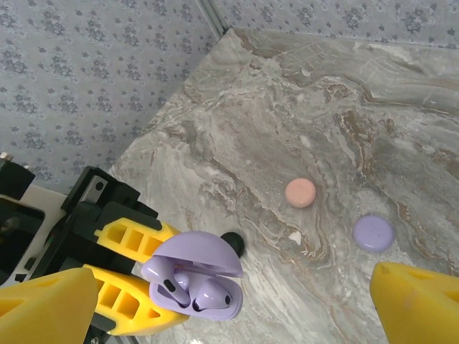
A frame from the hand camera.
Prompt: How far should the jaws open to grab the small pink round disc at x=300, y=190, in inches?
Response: 1.9in

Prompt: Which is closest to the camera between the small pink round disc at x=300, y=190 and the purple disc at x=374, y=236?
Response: the purple disc

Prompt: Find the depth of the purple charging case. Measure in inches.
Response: 5.2in

